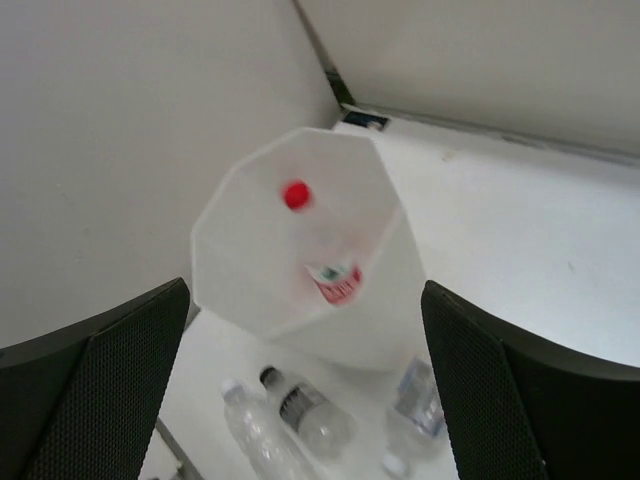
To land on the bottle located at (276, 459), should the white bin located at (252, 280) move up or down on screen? down
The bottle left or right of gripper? left
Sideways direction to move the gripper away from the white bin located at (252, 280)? right
